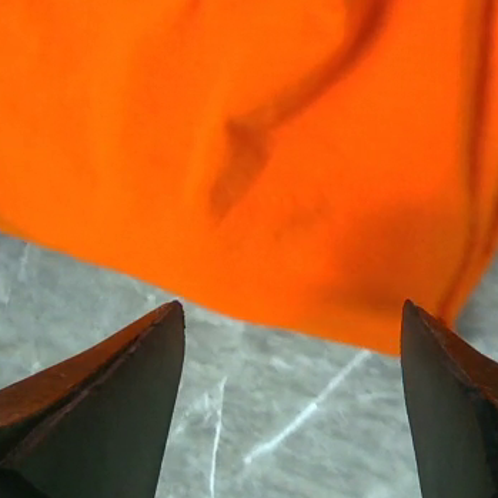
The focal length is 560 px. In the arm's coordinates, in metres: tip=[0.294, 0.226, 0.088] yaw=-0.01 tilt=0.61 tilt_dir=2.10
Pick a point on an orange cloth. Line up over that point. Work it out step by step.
Orange cloth: pixel (280, 116)
Going straight down, the gripper lands at: (336, 262)
Gap right in the image ≈ -0.018 m
Gap up in the image ≈ 0.047 m
Image right, in the arm's axes = (cos(yaw), sin(yaw)) = (cos(-0.01), sin(-0.01)) = (1.000, -0.010)
Image up, in the arm's axes = (-sin(yaw), cos(yaw)) = (0.010, 1.000)
Move = gap right * image right + gap up * image up = -0.018 * (1.000, -0.010) + 0.047 * (0.010, 1.000) = (-0.018, 0.047) m
Target = tip + move = (0.294, 0.226) + (-0.018, 0.047) = (0.276, 0.273) m
Distance to move = sqrt((-0.018)^2 + 0.047^2) = 0.050 m
Lined up before moving (within 0.02 m)? 0.050 >= 0.02, so no
